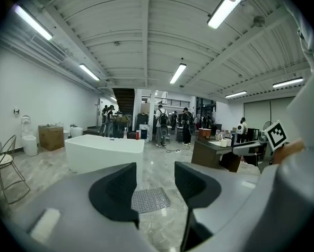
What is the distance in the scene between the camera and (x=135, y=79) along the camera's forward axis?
3336mm

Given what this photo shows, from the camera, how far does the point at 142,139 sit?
352.7 centimetres

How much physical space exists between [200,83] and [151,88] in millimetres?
2386

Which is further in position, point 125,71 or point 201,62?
point 125,71

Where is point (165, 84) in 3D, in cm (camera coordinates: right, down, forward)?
(42.1, -210.4, 380.4)

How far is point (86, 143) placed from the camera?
105.2 cm

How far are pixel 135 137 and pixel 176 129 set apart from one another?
224.8 cm

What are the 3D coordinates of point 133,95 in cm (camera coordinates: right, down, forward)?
(-141.7, -187.2, 462.8)

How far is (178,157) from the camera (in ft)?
7.35

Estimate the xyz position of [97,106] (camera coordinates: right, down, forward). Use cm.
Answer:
(-388.4, -124.5, 443.3)

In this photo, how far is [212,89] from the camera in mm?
3523

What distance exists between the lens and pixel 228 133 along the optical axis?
13.890ft

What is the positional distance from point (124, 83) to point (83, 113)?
2.68m

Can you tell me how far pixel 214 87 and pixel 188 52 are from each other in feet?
8.52

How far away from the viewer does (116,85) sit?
11.899 feet

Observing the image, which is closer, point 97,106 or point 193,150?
point 193,150

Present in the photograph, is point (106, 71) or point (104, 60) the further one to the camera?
point (106, 71)

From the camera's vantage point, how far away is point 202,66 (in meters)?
2.02

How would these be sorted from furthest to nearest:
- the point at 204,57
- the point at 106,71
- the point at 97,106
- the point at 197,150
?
the point at 97,106
the point at 106,71
the point at 204,57
the point at 197,150

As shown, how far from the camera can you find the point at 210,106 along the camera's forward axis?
17.620ft

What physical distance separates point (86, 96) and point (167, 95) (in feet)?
16.55

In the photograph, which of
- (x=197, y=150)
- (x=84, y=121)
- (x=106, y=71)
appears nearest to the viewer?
(x=197, y=150)

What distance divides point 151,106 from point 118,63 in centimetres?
232.0
